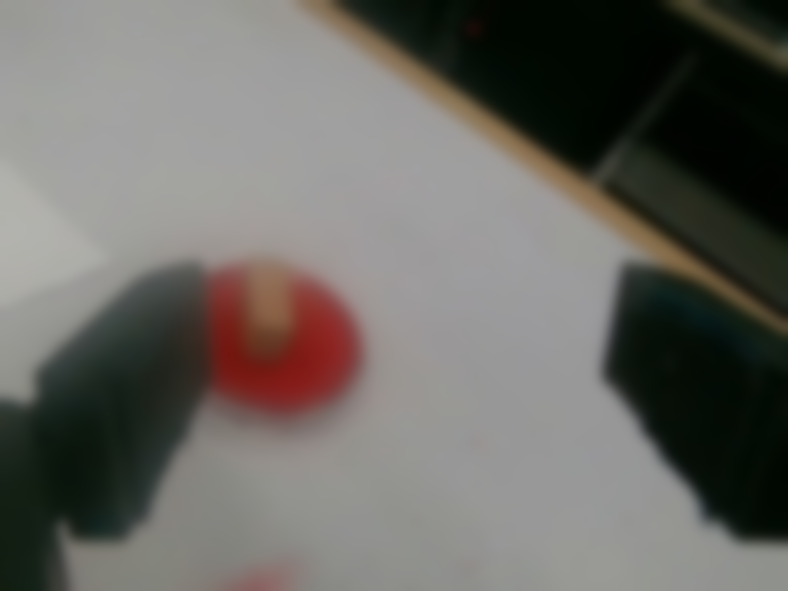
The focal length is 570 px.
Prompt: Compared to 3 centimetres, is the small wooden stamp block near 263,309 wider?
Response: nope

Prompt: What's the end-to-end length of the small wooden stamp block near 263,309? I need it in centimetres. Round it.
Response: 4 centimetres

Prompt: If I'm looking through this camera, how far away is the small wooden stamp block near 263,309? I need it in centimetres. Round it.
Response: 20 centimetres

